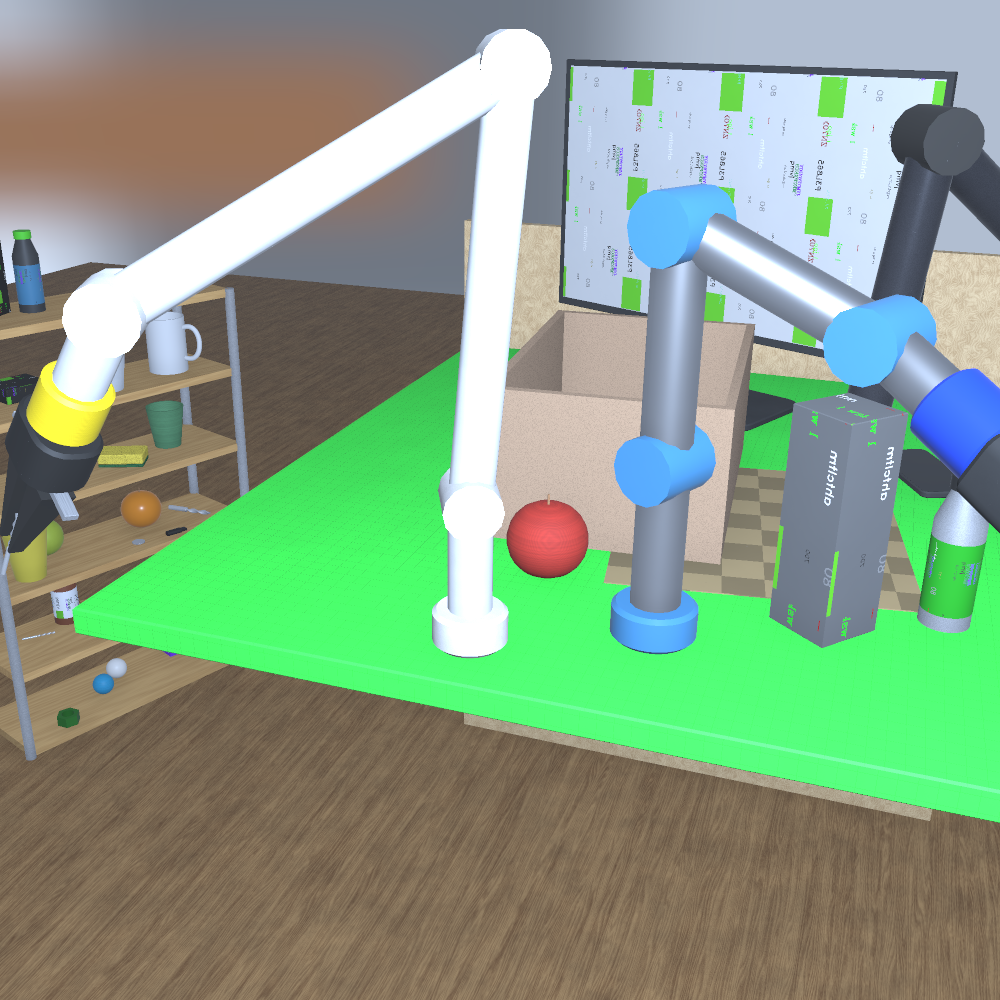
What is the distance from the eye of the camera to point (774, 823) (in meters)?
2.06

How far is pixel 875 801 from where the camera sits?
6.880 ft

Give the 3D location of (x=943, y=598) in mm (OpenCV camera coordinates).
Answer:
(411, 91, 1059)

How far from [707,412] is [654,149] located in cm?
67.1

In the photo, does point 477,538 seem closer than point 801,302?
No

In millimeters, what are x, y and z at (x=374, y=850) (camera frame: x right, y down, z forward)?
(-217, 607, 1980)

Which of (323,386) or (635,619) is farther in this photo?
(323,386)

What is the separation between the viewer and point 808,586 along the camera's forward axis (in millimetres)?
1038

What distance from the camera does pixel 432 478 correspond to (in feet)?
4.67

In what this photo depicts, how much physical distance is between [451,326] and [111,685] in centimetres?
340.2

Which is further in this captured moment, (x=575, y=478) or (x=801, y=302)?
(x=575, y=478)

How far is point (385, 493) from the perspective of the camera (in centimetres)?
137.6

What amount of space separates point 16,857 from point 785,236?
5.261ft

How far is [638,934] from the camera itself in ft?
5.92

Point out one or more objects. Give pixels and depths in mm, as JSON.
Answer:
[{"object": "phone", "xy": [925, 473], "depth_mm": 1440}, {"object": "bottle", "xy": [952, 565], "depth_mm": 1045}]

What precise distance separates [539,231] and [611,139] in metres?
0.25

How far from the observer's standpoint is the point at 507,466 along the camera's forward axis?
1222 millimetres

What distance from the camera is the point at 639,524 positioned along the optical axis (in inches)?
39.62
